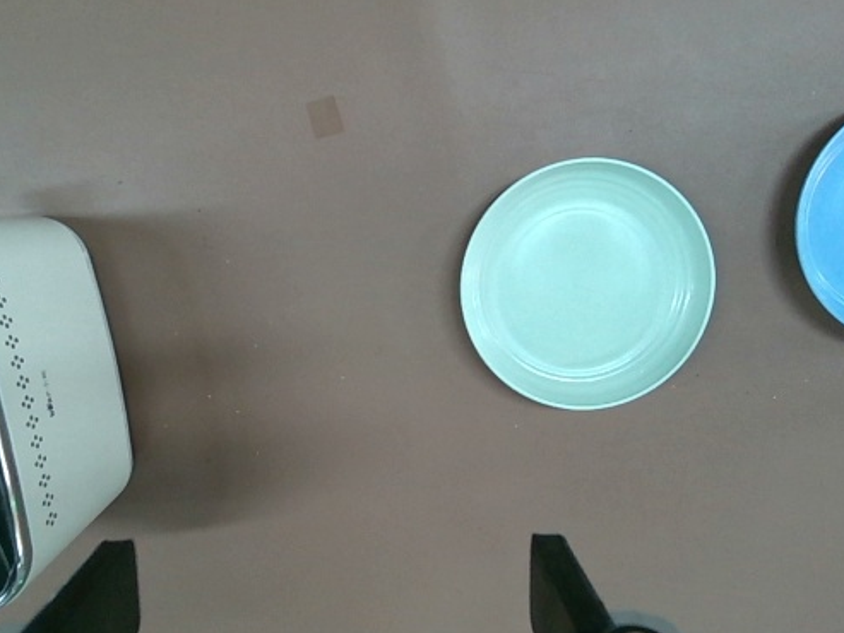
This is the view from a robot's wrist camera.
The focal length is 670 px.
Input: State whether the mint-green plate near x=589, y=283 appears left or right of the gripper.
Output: Right
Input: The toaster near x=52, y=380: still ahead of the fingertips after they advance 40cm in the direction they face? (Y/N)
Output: N
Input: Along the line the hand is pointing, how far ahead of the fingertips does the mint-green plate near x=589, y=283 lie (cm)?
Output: Approx. 37.7cm
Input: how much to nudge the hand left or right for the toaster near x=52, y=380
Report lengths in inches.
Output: 8.4in left
